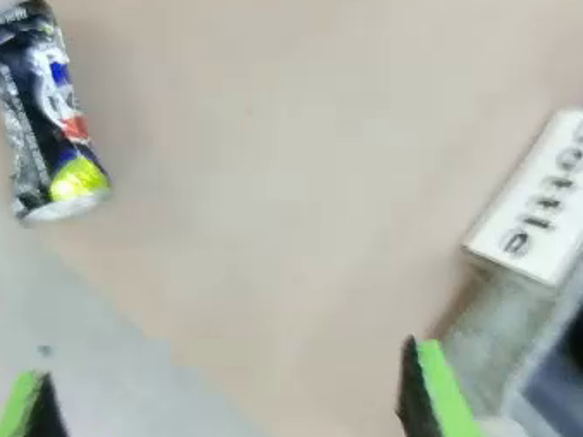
Report the depth value at the surface at column 282, row 186.
It's about 34.4 centimeters away.
Kindly provide the distance between the surface at column 212, row 157 and the surface at column 331, row 114.
Around 7.1 centimeters, point to point.
Which one's further back, the surface at column 38, row 83 or the surface at column 212, row 157?
Farther: the surface at column 212, row 157
